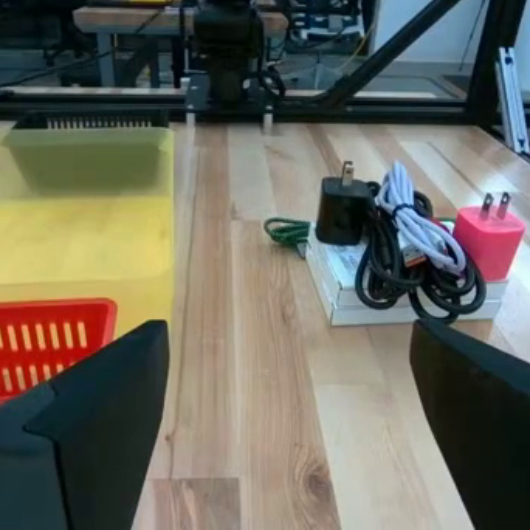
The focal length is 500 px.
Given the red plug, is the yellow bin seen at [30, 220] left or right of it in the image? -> left
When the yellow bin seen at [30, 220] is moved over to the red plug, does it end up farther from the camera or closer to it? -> closer
